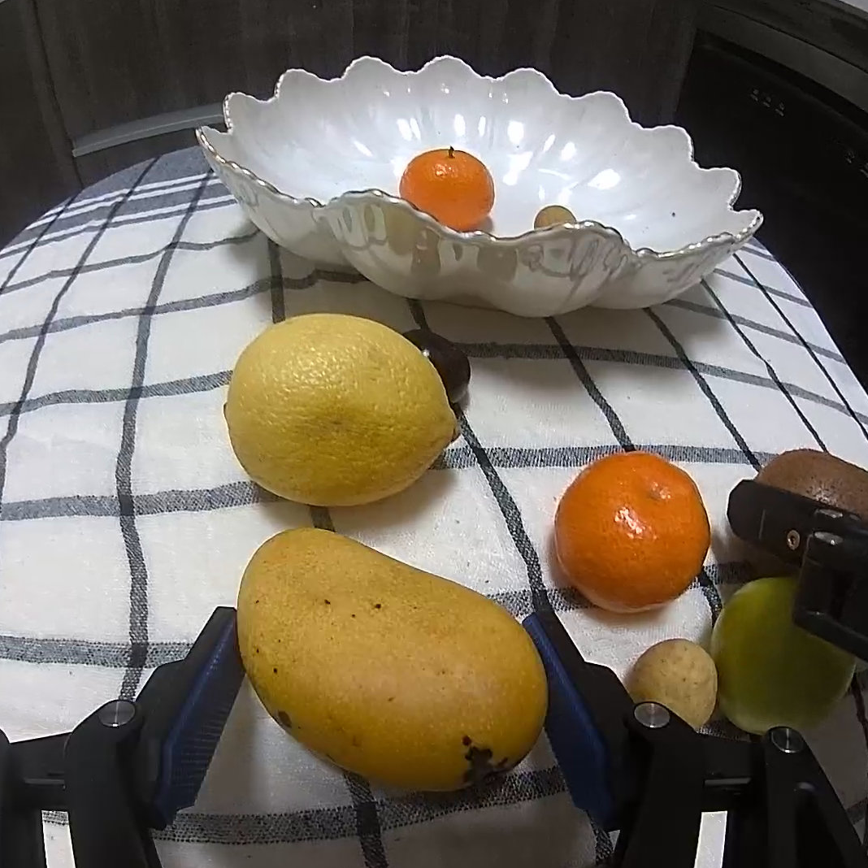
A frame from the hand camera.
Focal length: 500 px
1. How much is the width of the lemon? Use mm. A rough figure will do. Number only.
63
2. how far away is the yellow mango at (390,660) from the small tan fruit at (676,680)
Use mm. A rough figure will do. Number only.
75
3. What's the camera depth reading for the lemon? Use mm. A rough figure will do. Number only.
117
